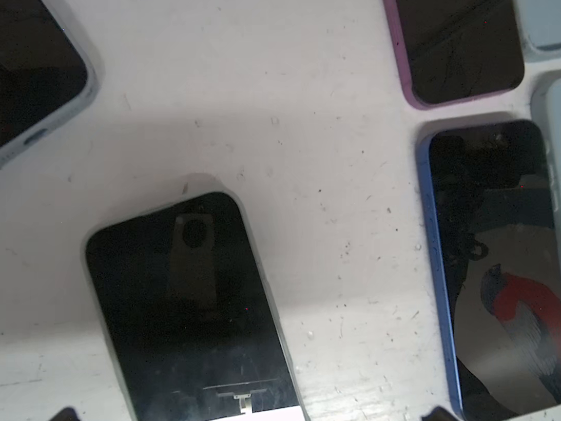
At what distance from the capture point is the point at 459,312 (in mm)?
186

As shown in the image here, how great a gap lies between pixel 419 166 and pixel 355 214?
0.138ft

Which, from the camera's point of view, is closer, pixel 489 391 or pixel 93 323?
pixel 93 323

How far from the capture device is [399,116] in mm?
195

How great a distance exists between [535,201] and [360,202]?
0.322ft

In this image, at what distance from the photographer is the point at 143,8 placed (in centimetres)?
16.5

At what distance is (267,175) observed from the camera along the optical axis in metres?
0.174

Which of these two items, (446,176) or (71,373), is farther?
(446,176)

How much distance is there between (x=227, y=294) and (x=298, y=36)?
127mm

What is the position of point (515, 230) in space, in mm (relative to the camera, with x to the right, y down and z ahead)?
(124, 11, 198)

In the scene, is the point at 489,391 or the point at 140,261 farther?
the point at 489,391

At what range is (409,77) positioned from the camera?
0.191 m

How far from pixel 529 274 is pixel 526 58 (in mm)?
115

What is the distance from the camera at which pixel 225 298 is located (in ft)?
0.507

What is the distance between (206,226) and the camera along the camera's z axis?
154 millimetres

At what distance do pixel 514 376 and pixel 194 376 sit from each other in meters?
0.168

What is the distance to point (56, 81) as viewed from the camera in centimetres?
14.3

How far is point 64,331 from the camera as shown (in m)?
0.145

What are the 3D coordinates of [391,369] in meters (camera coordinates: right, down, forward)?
(0.056, 0.078, 0.182)

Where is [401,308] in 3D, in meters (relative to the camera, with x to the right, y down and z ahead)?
(0.062, 0.049, 0.186)

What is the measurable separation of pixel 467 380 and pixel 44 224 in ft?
0.720
